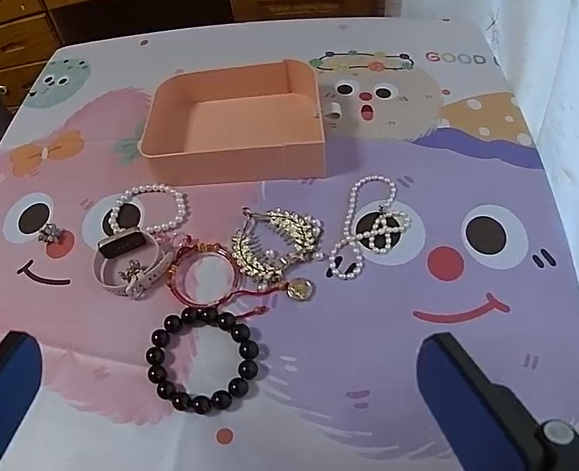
In camera coordinates, the spot at x=246, y=238 has a depth of 39.4 centimeters.
The z-distance from the camera to the spot at x=368, y=39 is 55.0 centimeters.
Of the spot at x=423, y=445 and the spot at x=271, y=119, the more remote from the camera is the spot at x=271, y=119.
Looking through the camera, the spot at x=561, y=5 is about 31.9 centimeters away.
The spot at x=523, y=235 sits 37.7 centimeters from the camera.
